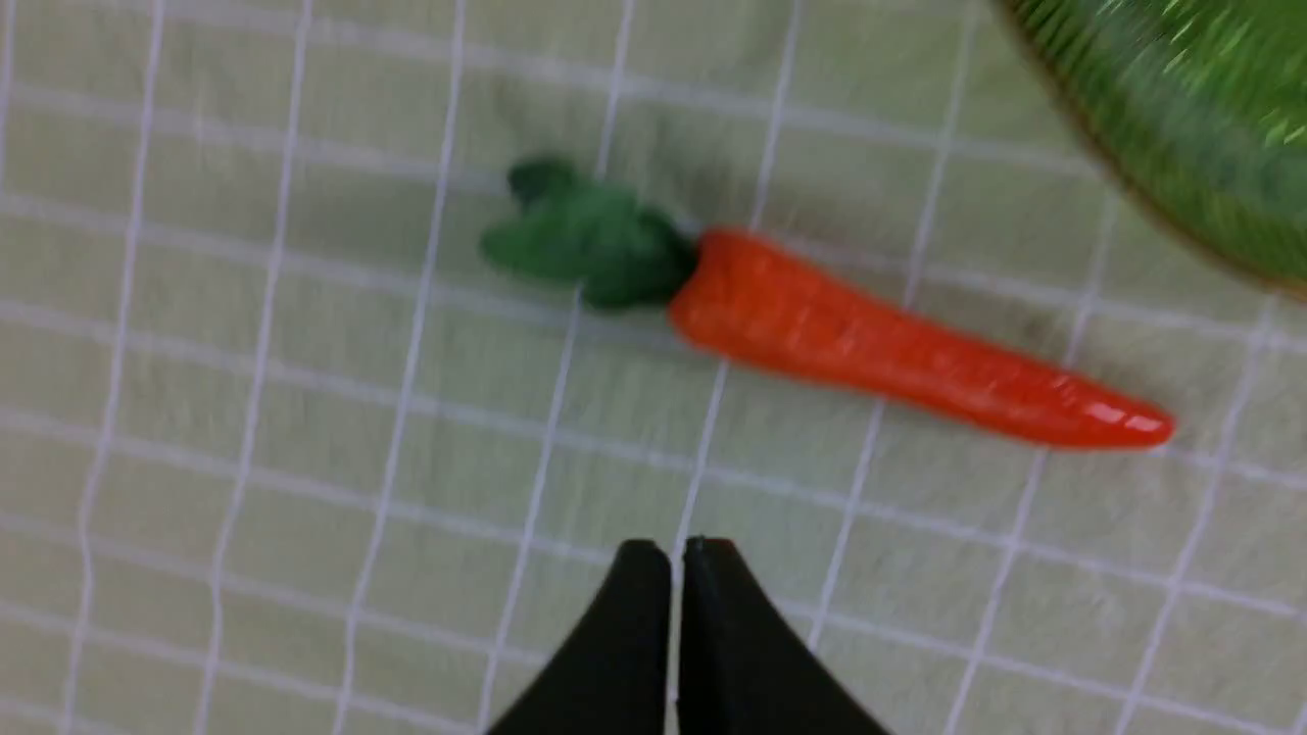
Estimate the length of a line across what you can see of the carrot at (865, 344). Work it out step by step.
Real span ≈ 18.3 cm
Endpoints: (522, 212), (1134, 447)
Span in the image = √((1134 - 522)² + (447 - 212)²) = 656 px
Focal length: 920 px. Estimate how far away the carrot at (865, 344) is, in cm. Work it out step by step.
Depth = focal length · real span / span in the image = 920 · 18.3 / 656 = 25.7 cm
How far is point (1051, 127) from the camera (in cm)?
25.8
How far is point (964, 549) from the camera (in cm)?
27.6
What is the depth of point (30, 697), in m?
0.324
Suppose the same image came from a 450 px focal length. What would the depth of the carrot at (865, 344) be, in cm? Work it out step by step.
Depth = focal length · real span / span in the image = 450 · 18.3 / 656 = 12.6 cm
